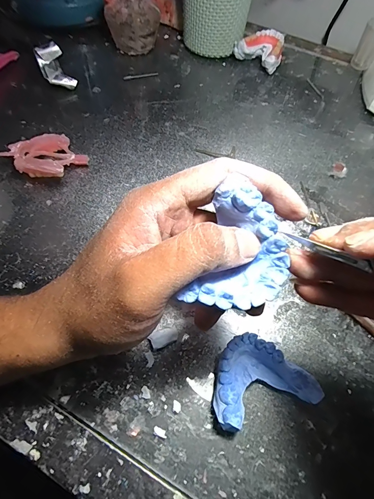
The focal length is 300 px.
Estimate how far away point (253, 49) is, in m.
0.417
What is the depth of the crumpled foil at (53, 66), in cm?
38.3
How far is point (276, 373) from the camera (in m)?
0.201
